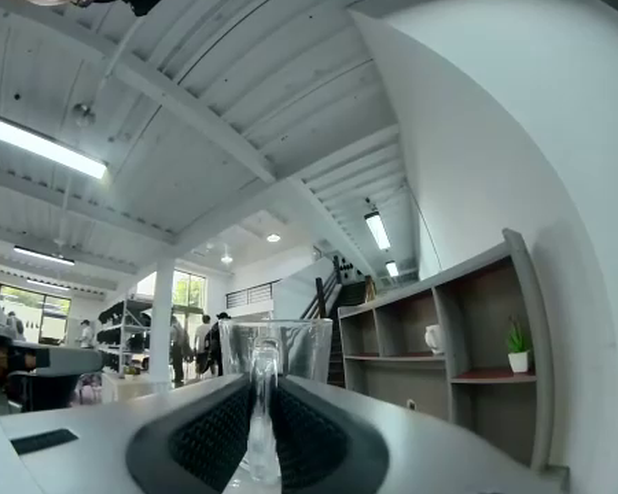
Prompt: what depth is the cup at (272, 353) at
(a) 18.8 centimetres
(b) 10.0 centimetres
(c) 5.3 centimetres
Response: (b)

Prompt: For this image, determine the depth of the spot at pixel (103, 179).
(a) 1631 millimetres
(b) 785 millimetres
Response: (a)

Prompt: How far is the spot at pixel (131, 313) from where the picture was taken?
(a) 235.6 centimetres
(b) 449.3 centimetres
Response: (a)

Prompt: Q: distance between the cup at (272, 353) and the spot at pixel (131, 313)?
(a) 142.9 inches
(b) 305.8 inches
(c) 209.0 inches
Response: (a)

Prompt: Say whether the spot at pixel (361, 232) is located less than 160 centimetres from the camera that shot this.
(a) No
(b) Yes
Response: (a)

